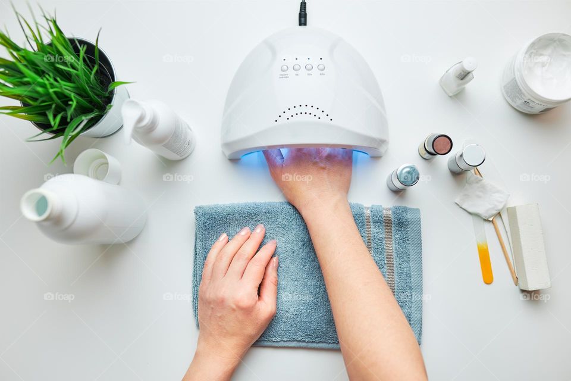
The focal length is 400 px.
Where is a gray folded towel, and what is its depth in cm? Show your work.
Position in the image: (305, 268)
Endpoints: (194, 254), (421, 274)
Span in the image = sqrt((421 - 194)^2 + (274 - 254)^2) = 228 px
Actual span ≈ 27.5 cm
Depth = focal length * actual span / span in the image = 400 * 27.5 / 228 = 48.2 cm
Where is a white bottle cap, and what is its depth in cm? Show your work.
Position in the image: (98, 166)
Endpoints: (75, 159), (120, 173)
Span in the image = sqrt((120 - 75)^2 + (173 - 159)^2) = 47 px
Actual span ≈ 5.6 cm
Depth = focal length * actual span / span in the image = 400 * 5.6 / 47 = 47.7 cm
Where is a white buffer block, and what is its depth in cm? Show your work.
Position in the image: (529, 247)
Endpoints: (521, 205), (536, 289)
Span in the image = sqrt((536 - 521)^2 + (289 - 205)^2) = 85 px
Actual span ≈ 10.1 cm
Depth = focal length * actual span / span in the image = 400 * 10.1 / 85 = 47.5 cm
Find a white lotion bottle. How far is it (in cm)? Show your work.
Position in the image: (84, 211)
Endpoints: (20, 202), (145, 218)
Span in the image = sqrt((145 - 20)^2 + (218 - 202)^2) = 126 px
Actual span ≈ 12.2 cm
Depth = focal length * actual span / span in the image = 400 * 12.2 / 126 = 38.7 cm
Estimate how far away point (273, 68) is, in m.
0.44
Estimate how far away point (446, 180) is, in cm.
50.0
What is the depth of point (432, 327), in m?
0.48
